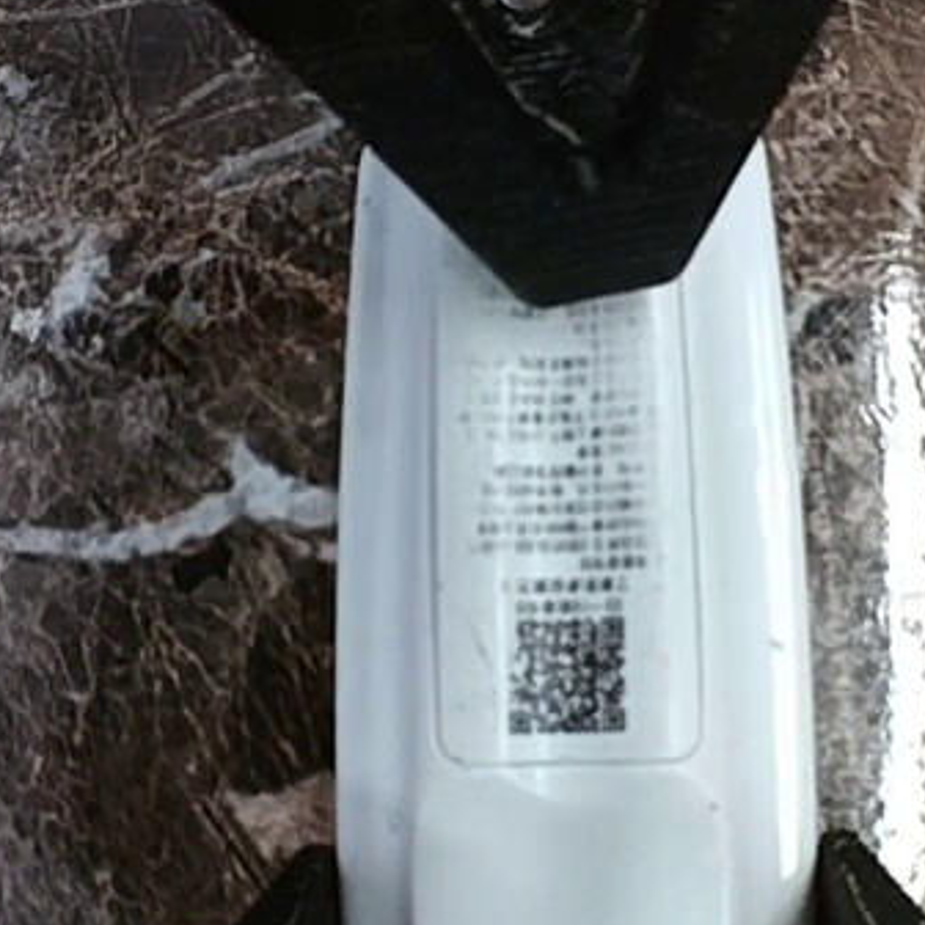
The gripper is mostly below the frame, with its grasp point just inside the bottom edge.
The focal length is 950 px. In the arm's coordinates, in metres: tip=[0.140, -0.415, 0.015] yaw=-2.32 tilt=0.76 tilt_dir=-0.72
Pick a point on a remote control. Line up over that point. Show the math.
Remote control: at (579, 631)
Going straight down, the gripper lands at: (579, 886)
Gap right in the picture ≈ 0.001 m
Gap up in the picture ≈ 0.027 m
Picture right, in the arm's axes = (cos(yaw), sin(yaw)) = (cos(-2.32), sin(-2.32)) = (-0.681, -0.732)
Picture up, in the arm's axes = (-sin(yaw), cos(yaw)) = (0.732, -0.681)
Move = gap right · picture right + gap up · picture up = 0.001 · (-0.681, -0.732) + 0.027 · (0.732, -0.681) = (0.019, -0.019) m
Goal = tip + move = (0.140, -0.415) + (0.019, -0.019) = (0.159, -0.434) m
Length of the move = √(0.019² + (-0.019)²) = 0.027 m
Lined up to begin with (within 0.02 m)? 0.027 ≥ 0.02, so no
